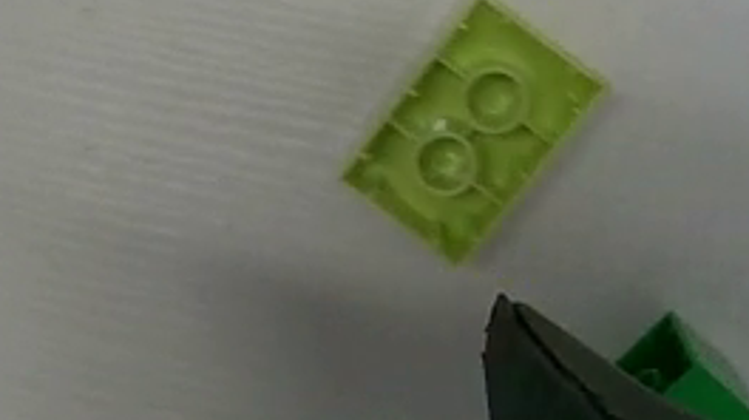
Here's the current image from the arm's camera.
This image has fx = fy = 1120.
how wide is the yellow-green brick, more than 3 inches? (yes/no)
no
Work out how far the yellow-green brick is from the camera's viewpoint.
From the viewpoint of this photo, the yellow-green brick is 8.6 inches away.
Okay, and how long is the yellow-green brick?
Measured along its longest side, the yellow-green brick is about 1.8 inches.
